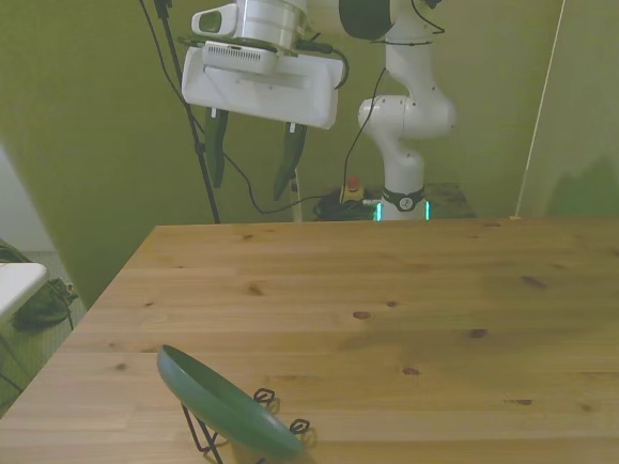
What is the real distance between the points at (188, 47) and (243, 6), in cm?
9.2
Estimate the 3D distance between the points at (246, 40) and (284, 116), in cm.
9.3
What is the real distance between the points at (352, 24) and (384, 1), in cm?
4.7
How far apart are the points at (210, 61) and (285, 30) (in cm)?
10.9
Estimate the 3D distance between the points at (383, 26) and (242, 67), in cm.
18.7
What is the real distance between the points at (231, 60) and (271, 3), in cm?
8.5
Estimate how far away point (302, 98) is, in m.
0.489
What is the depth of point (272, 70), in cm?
49.4
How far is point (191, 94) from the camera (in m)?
0.525
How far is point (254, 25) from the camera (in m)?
0.461
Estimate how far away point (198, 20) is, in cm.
48.9
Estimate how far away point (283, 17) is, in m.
0.465
